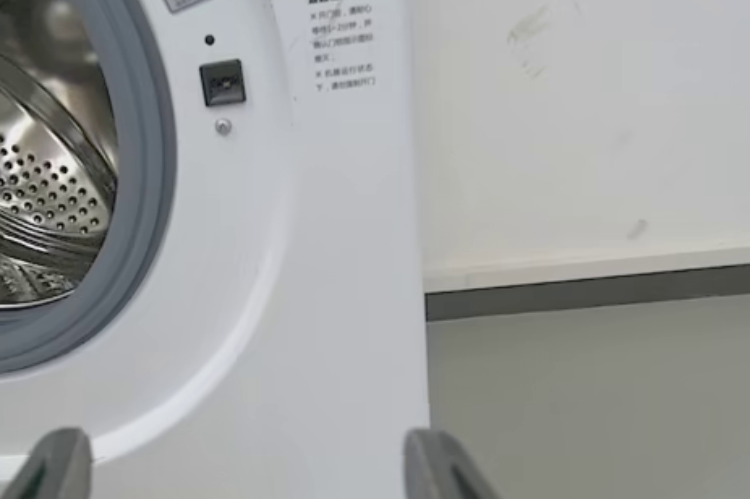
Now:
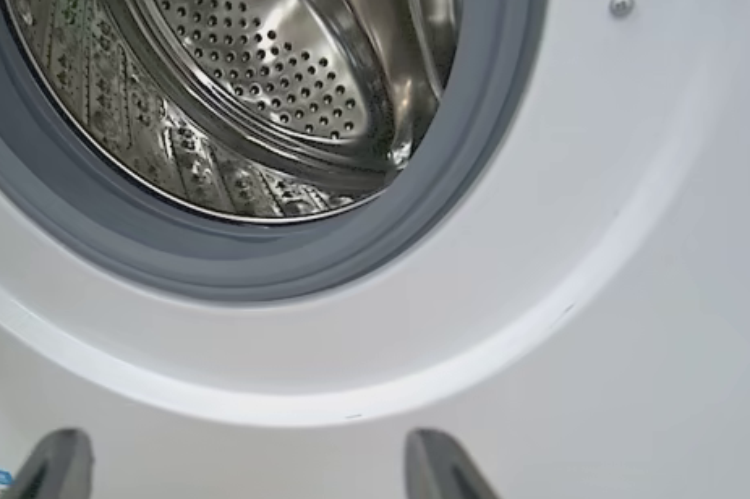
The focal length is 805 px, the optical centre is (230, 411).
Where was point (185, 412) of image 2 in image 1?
out of view
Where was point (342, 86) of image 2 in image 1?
[83, 189]
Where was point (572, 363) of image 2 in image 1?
[251, 391]
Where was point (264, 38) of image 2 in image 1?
[9, 151]
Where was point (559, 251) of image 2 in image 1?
[225, 307]
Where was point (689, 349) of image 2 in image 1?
[328, 369]
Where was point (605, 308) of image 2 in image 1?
[262, 346]
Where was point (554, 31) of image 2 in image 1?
[183, 147]
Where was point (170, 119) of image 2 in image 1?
out of view
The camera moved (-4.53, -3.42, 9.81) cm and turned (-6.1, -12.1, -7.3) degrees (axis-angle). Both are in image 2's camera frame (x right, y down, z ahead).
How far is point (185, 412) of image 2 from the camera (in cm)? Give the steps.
In image 1: out of view, so can't triangulate
Depth ≈ 53.3 cm
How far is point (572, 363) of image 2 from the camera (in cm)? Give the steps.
In image 1: (251, 391)
Lens distortion: small
With the camera's turn undone = (251, 391) rotated by (6.1, 12.1, 7.3) degrees = (433, 317)
Disparity in x = 433 − 572 = -139 px
Pixels from centre = 433 − 230 = 203 px
Depth = (focal length × move right − pixels from centre × move ahead) ÷ disparity = (805 × (-4.53) − 203 × 9.81) ÷ (-139) = (-3646.65 − 1991.43) ÷ (-139) = -5638.08 ÷ (-139) = 40.6 cm
